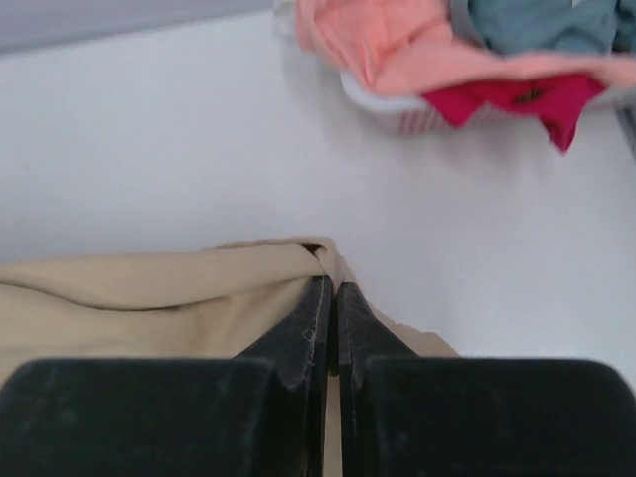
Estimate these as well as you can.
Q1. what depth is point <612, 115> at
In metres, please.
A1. 0.432 metres from the camera.

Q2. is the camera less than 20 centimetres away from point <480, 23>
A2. no

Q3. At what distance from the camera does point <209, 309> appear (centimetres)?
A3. The depth is 26.1 centimetres.

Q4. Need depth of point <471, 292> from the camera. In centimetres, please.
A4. Its depth is about 39.2 centimetres.

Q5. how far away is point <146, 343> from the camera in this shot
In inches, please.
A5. About 10.7 inches.

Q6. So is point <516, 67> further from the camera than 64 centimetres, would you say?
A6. no

